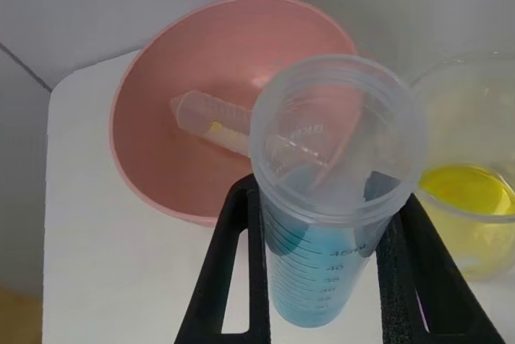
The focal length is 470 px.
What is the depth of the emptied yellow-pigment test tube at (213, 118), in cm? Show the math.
Real size ≈ 2.8 cm
Opposite edges: (205, 139), (221, 99)
Size in the image = √((221 - 205)² + (139 - 99)²) = 43 px
Depth = focal length · real size / size in the image = 470 · 2.8 / 43 = 30.6 cm
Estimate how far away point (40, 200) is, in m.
0.593
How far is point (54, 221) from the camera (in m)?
0.355
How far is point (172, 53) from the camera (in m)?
0.301
